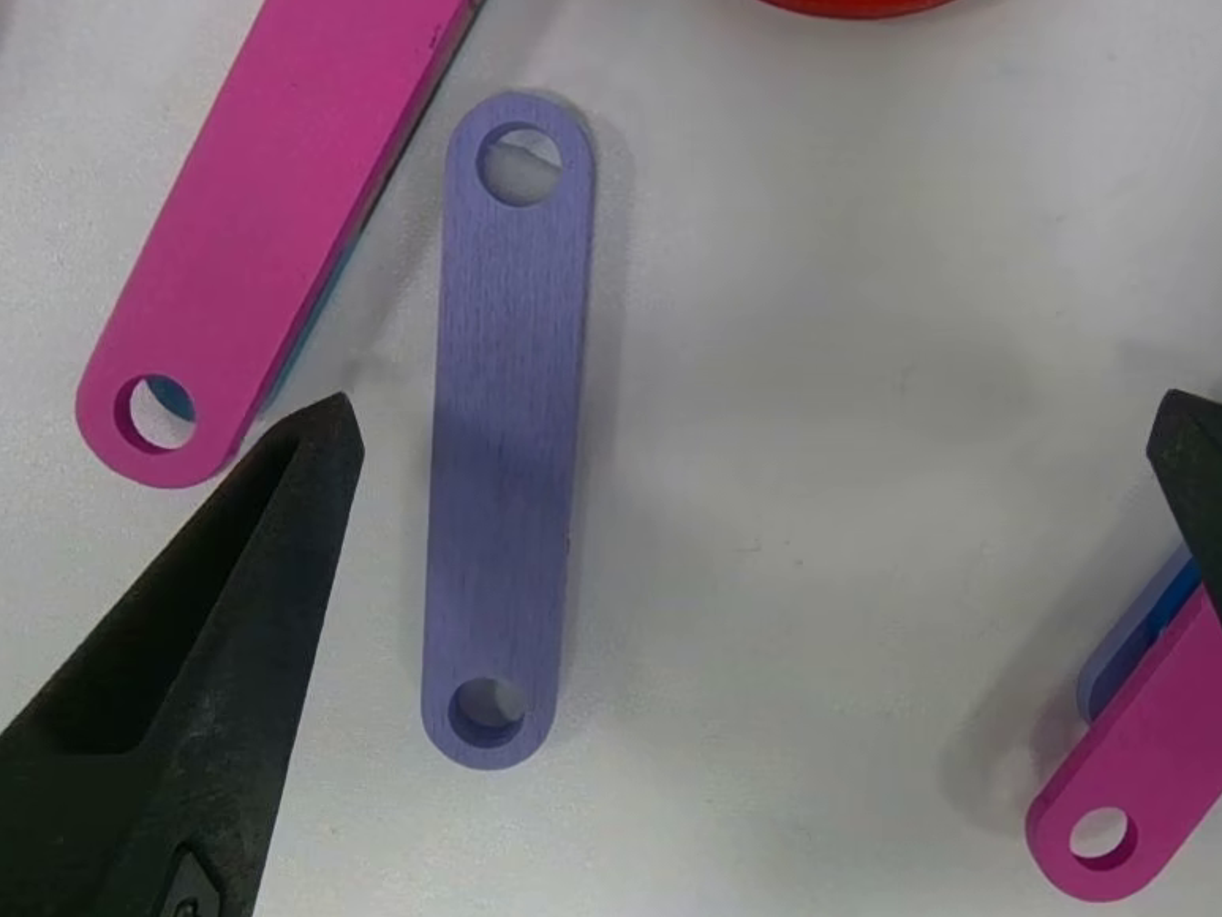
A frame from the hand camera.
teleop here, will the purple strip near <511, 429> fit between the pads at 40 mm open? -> yes
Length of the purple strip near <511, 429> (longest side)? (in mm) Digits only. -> 89
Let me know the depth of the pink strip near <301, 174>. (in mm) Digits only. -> 120
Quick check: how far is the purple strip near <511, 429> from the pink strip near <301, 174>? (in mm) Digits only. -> 39
